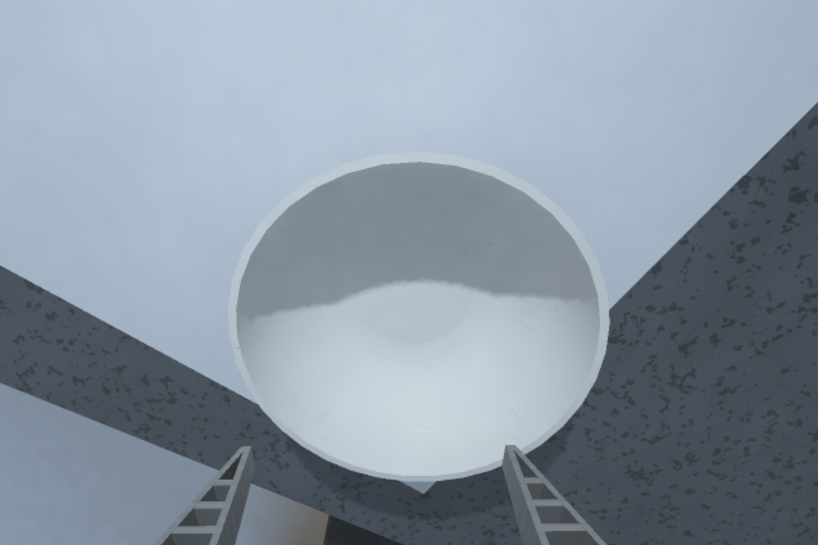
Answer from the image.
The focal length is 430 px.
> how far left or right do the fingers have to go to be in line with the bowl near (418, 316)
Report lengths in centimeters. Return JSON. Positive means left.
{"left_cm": -1.8}
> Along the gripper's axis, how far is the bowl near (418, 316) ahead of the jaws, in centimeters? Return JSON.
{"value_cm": 8.1}
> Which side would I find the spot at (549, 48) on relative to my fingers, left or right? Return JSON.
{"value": "right"}
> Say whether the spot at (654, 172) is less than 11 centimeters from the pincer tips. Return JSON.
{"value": false}
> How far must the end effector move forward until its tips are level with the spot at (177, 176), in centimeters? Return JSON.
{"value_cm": 9.8}
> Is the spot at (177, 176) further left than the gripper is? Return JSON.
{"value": true}
